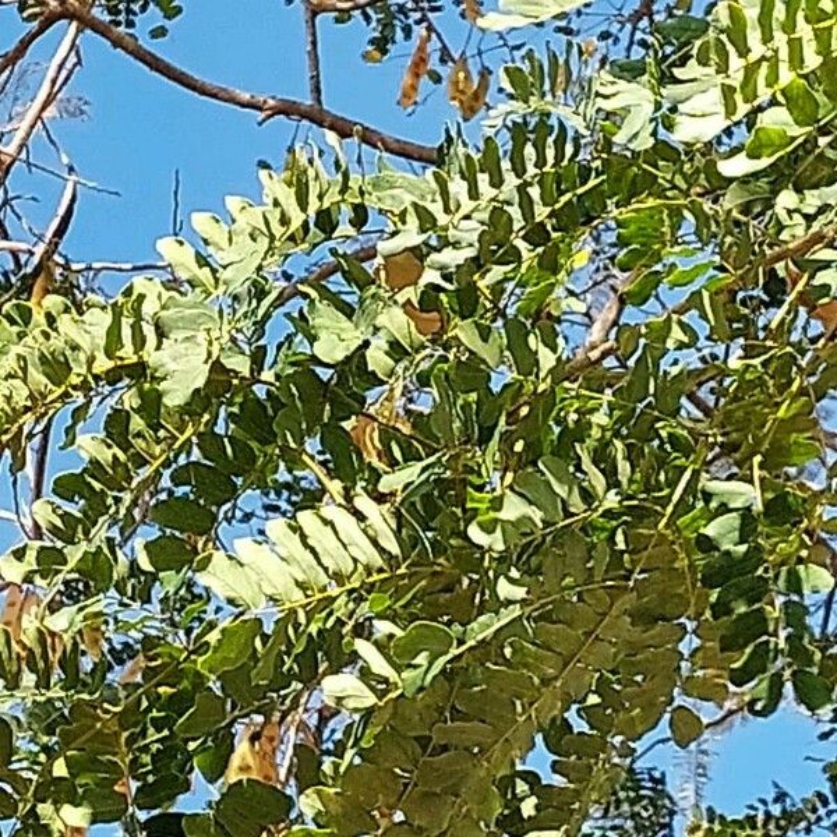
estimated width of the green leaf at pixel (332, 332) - 0.04 m
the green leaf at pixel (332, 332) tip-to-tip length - 0.05 m
